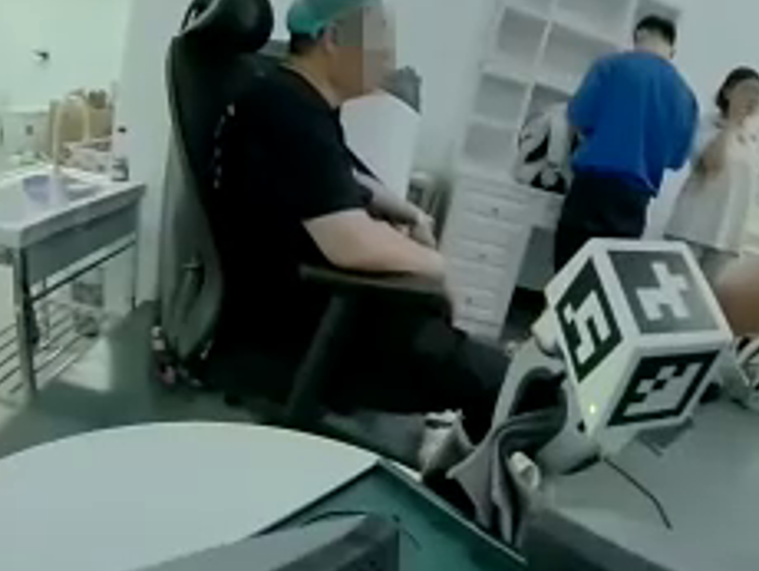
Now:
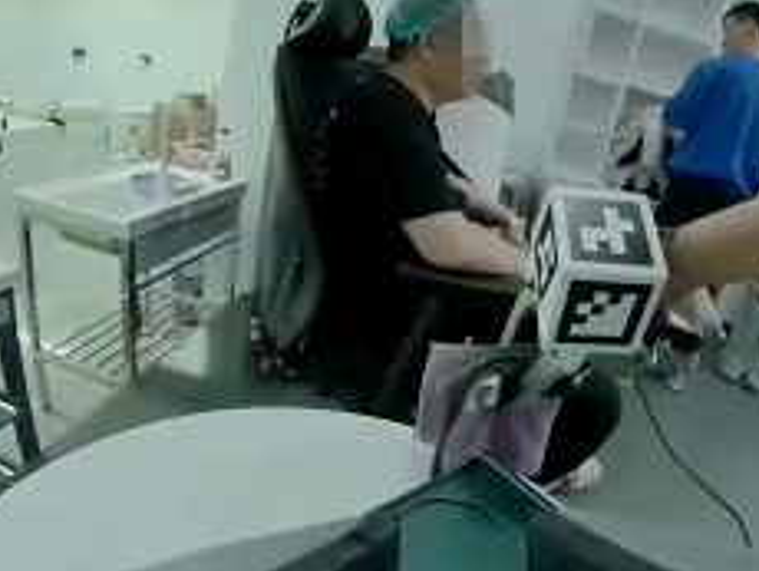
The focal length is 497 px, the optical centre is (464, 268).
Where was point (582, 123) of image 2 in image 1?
[490, 120]
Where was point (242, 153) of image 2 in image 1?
[140, 153]
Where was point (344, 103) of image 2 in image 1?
[243, 99]
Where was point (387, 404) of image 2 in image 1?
[295, 411]
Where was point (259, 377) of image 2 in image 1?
[164, 389]
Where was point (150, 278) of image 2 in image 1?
[46, 288]
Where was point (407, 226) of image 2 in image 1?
[309, 225]
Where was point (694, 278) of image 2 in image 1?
moved
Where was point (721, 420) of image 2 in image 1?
hidden
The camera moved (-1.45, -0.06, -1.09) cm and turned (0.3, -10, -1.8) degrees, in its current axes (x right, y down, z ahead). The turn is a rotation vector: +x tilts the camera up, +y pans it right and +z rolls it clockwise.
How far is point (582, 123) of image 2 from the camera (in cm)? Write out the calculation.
Match in image 1: (490, 120)
Lens distortion: small
With the camera's turn undone = (490, 120) rotated by (-0.3, 10, 1.8) degrees = (583, 121)
Parallax in y = 121 - 123 = -2 px, too small to triangulate
Depth by eye ≈ 243.5 cm
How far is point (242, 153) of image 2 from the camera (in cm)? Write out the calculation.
Match in image 1: (140, 153)
Lens distortion: too large to triangulate
Depth by eye ≈ 180.1 cm
